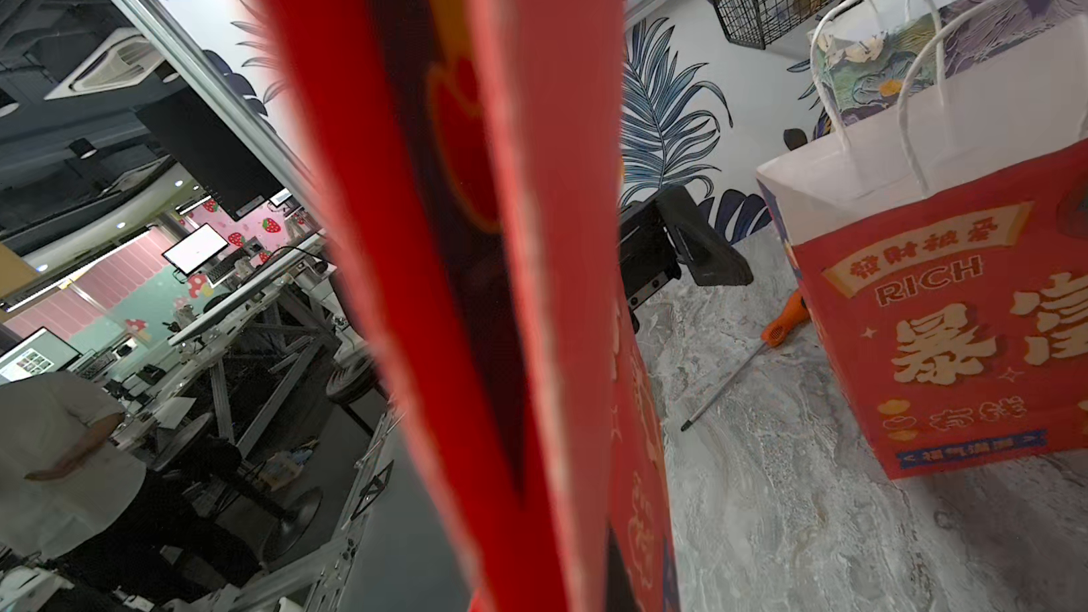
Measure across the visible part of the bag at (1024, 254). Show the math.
True size ≈ 27.8 cm
Edge pixels: (990, 59), (1059, 448)
Size in the image = √((1059 − 990)² + (448 − 59)²) = 395 px
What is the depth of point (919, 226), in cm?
26.2
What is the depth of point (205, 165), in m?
0.779
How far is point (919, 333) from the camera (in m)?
0.309
